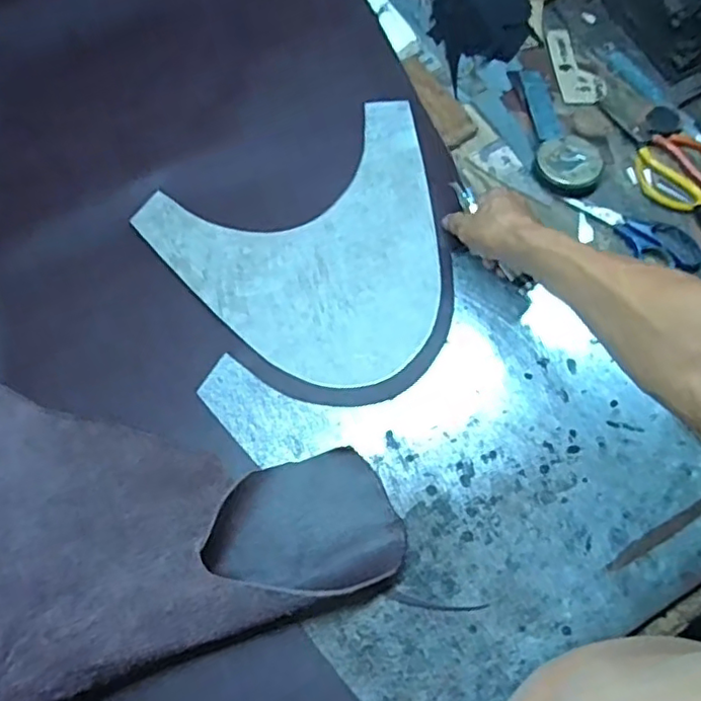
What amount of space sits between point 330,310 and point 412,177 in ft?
0.602

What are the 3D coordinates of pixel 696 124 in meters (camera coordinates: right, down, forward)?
(0.428, -0.280, 0.781)

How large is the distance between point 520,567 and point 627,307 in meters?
0.252

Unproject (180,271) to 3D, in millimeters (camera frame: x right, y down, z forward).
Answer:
(-185, -85, 687)

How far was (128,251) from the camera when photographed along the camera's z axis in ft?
2.292

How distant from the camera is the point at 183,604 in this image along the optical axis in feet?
1.664

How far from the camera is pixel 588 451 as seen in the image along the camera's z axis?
1.945 feet

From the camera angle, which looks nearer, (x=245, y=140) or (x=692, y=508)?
(x=692, y=508)

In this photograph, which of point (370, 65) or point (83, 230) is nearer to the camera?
point (83, 230)

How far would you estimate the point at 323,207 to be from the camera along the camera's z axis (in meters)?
0.719

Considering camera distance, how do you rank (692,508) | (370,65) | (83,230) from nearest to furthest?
(692,508) → (83,230) → (370,65)

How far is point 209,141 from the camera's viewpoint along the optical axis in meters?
0.752

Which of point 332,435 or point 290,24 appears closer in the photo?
point 332,435

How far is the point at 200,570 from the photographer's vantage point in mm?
514

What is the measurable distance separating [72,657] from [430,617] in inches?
11.40

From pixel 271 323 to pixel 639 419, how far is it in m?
0.373

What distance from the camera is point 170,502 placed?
1.938 feet

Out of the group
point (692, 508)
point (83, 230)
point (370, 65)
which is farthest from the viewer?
point (370, 65)

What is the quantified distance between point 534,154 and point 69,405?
0.589 meters

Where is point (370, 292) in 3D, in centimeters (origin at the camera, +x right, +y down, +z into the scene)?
(2.1, -6.2, 66.9)

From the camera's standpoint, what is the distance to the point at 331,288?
2.225 ft

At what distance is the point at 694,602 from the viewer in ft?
1.762

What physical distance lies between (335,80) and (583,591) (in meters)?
0.625
